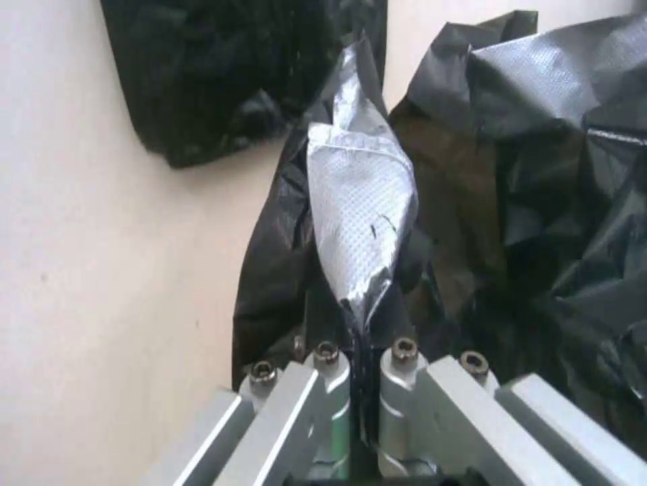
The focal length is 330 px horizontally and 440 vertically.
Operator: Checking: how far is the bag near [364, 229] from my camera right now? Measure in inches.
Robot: About 4.9 in
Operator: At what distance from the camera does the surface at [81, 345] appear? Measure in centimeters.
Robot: About 37.0 cm
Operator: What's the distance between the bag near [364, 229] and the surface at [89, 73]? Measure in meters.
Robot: About 0.297 m
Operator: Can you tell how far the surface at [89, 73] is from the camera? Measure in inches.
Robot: About 11.4 in
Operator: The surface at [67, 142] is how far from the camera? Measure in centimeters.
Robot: About 29.9 cm
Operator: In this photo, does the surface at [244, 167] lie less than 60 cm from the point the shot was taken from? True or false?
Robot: True
